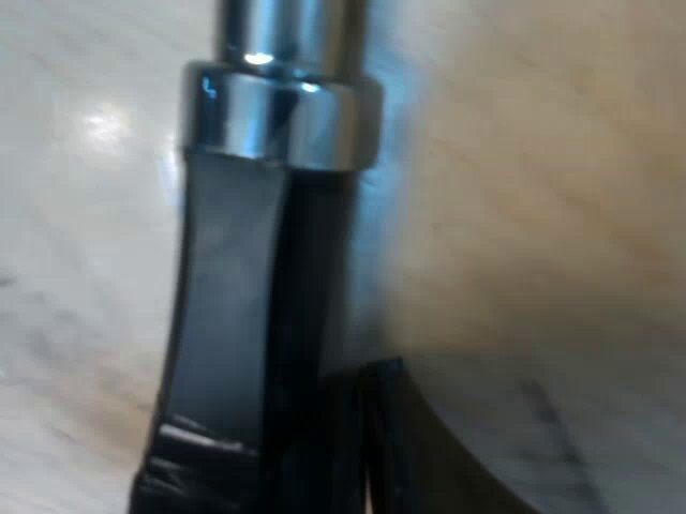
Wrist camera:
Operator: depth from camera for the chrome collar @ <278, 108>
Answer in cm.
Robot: 8.0 centimeters
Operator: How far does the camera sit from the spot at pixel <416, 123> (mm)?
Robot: 102 millimeters
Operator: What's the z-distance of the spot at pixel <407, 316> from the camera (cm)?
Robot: 11.1 centimeters
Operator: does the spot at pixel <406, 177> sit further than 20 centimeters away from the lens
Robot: No
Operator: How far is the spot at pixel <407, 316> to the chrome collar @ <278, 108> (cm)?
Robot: 4.6 centimeters
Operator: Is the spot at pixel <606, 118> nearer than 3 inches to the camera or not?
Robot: No
